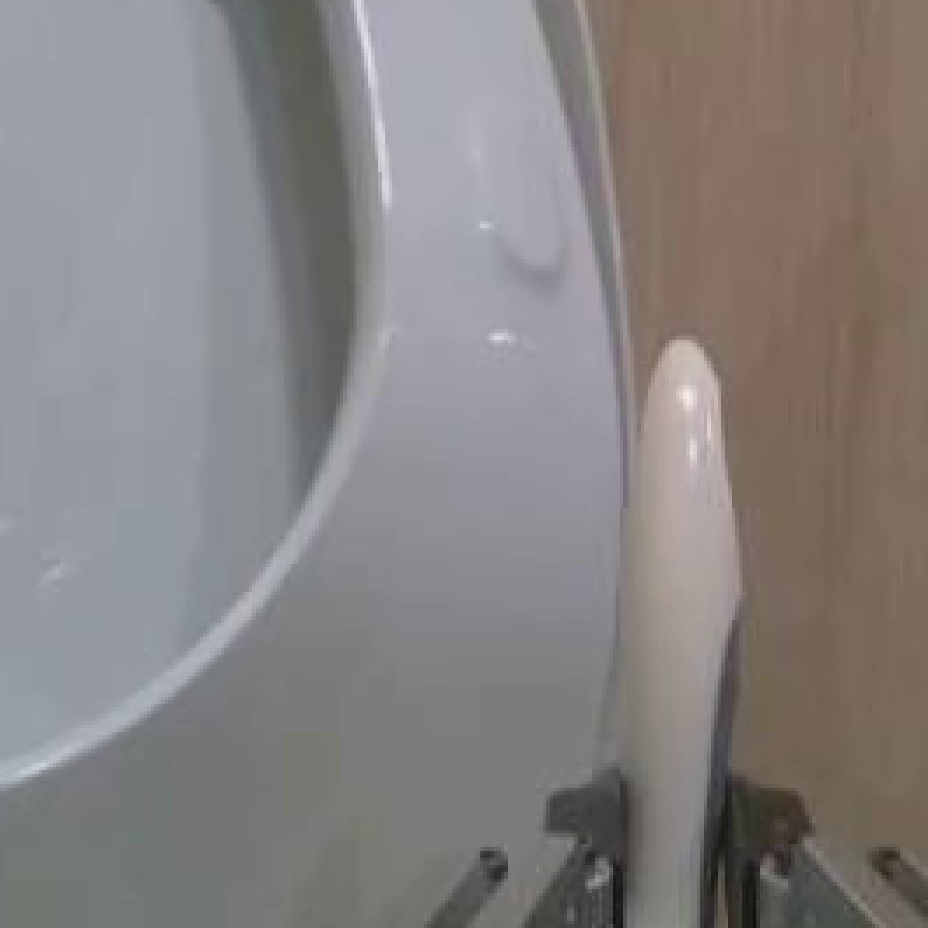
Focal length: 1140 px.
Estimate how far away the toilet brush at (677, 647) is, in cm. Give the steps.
True size ≈ 2.1 cm
Endpoints: (622, 645), (741, 651)
Size in pixels = √((741 - 622)² + (651 - 645)²) = 119 px
Depth = focal length · true size / size in pixels = 1140 · 2.1 / 119 = 20.1 cm
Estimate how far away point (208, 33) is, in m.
0.333
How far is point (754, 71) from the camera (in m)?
0.739
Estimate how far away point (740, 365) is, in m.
0.717
